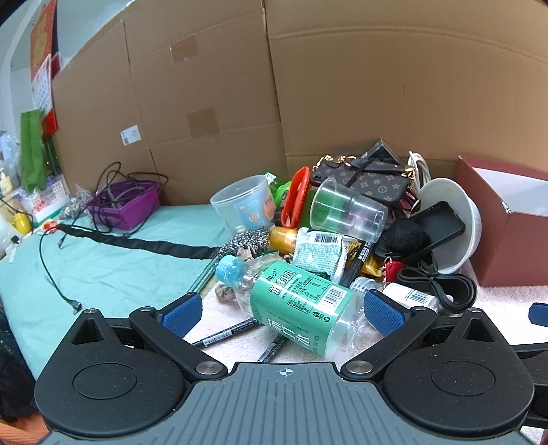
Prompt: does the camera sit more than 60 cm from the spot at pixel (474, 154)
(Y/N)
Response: N

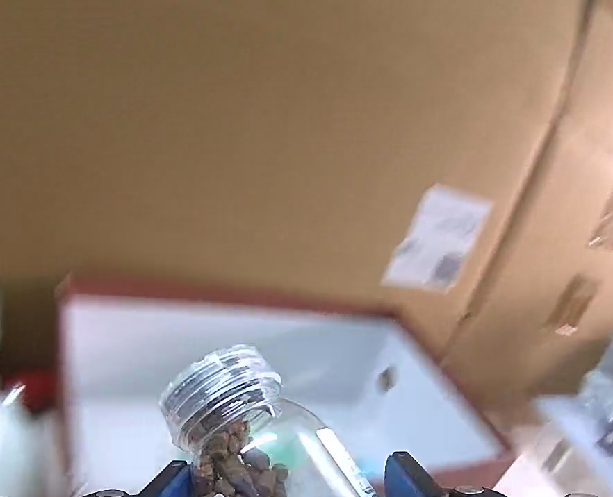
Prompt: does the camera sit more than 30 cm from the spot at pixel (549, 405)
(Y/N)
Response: Y

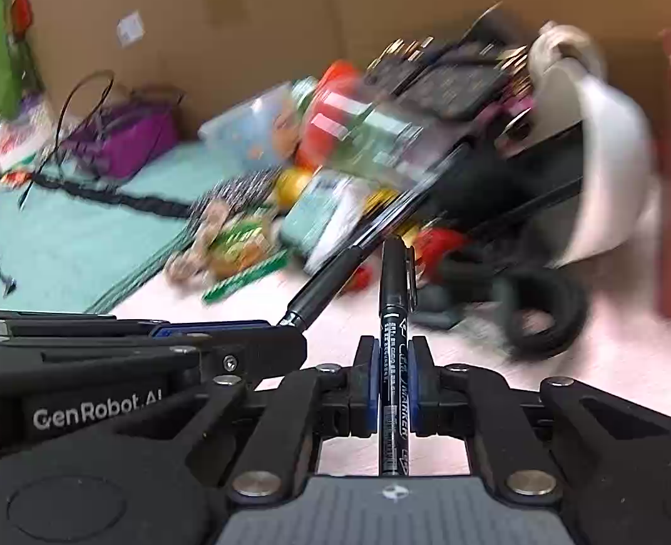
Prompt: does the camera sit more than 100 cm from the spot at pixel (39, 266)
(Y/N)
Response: N

